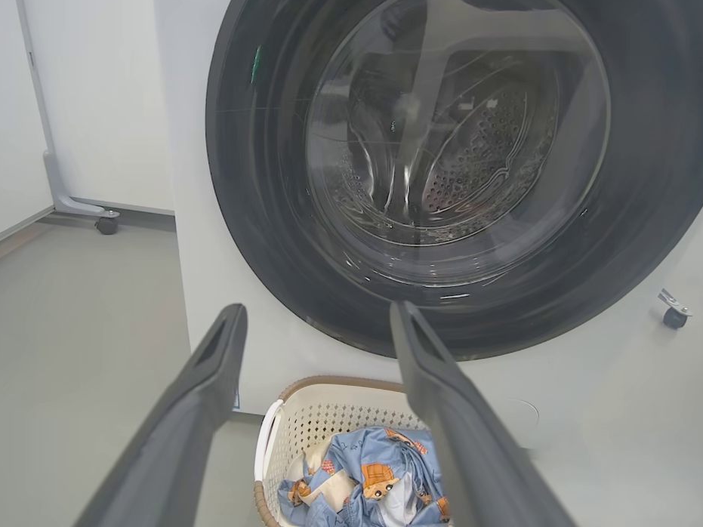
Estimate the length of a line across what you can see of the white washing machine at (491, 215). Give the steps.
Real span ≈ 49.5 cm
Endpoints: (176, 215), (697, 215)
Span in pixels = 697 − 176 = 521 px
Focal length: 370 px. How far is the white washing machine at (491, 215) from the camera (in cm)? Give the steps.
Depth = focal length × real span ÷ span in pixels = 370 × 49.5 ÷ 521 = 35.2 cm
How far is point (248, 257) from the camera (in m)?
0.382
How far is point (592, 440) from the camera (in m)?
0.587
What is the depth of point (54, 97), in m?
0.885
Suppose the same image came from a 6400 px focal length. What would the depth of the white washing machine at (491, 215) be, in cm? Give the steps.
Depth = focal length × real span ÷ span in pixels = 6400 × 49.5 ÷ 521 = 608.1 cm
